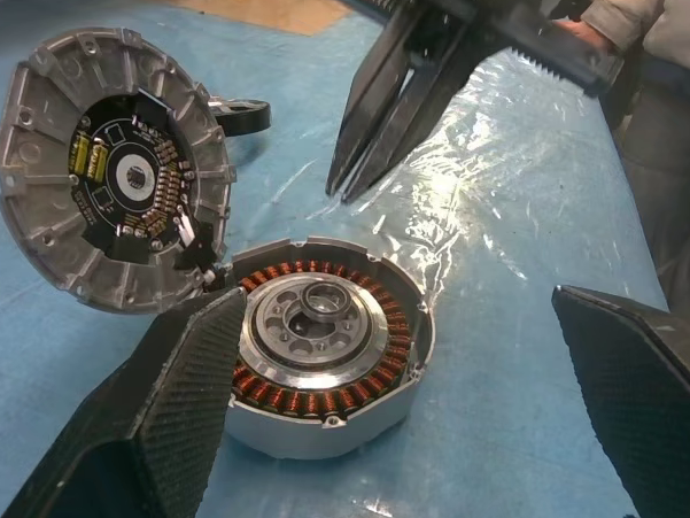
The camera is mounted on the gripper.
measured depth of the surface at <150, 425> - 6 cm
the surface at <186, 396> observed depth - 7 cm
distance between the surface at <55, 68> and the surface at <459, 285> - 19 cm
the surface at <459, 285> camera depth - 23 cm
